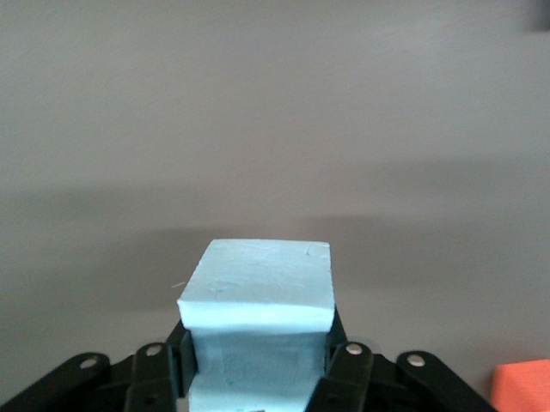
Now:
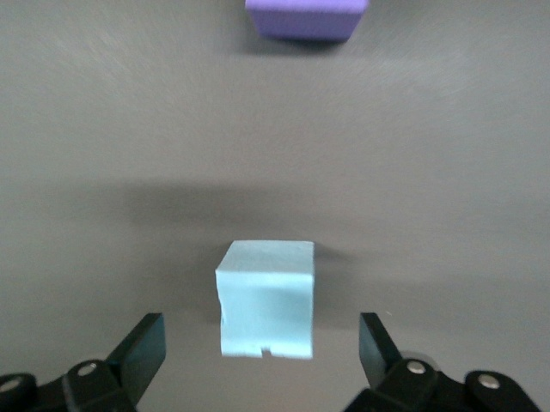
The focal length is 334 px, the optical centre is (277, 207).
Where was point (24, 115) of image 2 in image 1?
[341, 98]
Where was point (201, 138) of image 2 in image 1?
[490, 107]
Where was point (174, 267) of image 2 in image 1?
[452, 219]
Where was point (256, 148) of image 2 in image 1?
[533, 111]
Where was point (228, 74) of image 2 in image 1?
[520, 50]
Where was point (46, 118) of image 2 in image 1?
[360, 99]
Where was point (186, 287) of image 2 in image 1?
[460, 235]
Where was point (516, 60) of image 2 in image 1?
out of view
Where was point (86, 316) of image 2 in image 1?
[370, 273]
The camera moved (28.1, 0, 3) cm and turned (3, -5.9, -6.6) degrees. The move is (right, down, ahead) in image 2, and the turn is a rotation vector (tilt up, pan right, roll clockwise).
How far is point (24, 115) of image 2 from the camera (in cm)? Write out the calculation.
Same point in image 1: (341, 98)
Lens distortion: small
With the camera's turn undone = (341, 98) rotated by (-3, 5.9, 6.6) degrees = (388, 124)
Parallax in x = 388 - 24 = 364 px
Pixels from centre = 388 - 277 = 111 px
Depth = (focal length * move right - pixels from centre * move ahead) / parallax = (334 * 28.1 - 111 * 3) / 364 = (9385.4 - 333) / 364 = 9052.4 / 364 = 24.9 cm
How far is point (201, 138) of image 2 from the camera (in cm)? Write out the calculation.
Same point in image 1: (490, 107)
Lens distortion: small
With the camera's turn undone = (490, 107) rotated by (-3, 5.9, 6.6) degrees = (549, 147)
Parallax in x = 549 - 201 = 348 px
Pixels from centre = 549 - 277 = 272 px
Depth = (focal length * move right - pixels from centre * move ahead) / parallax = (334 * 28.1 - 272 * 3) / 348 = (9385.4 - 816) / 348 = 8569.4 / 348 = 24.6 cm
